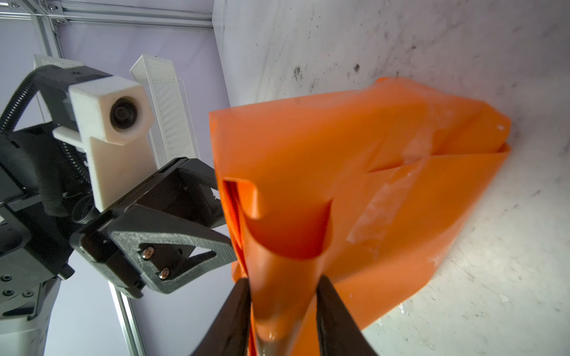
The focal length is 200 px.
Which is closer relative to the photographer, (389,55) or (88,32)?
(389,55)

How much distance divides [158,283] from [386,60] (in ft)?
0.728

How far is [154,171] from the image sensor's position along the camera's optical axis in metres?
0.175

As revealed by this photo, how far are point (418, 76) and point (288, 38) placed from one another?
177 millimetres

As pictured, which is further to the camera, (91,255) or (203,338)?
(91,255)

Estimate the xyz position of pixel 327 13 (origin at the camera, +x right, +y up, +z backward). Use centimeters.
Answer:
(4.2, 13.9, -18.8)

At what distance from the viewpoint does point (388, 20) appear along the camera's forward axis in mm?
138

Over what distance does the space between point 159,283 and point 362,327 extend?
0.141 meters

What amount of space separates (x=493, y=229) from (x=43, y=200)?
31.3 centimetres

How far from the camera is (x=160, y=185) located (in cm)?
15.6

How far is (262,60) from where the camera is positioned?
0.335m

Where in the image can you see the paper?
(385, 190)

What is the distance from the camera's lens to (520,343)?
0.367 feet

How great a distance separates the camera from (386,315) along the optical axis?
0.647 ft

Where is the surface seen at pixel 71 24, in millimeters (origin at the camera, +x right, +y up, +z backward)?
(-519, 343, -493)

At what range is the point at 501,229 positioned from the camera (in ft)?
0.355

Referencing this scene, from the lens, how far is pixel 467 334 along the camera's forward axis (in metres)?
0.135

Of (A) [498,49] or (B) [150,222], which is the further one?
(B) [150,222]
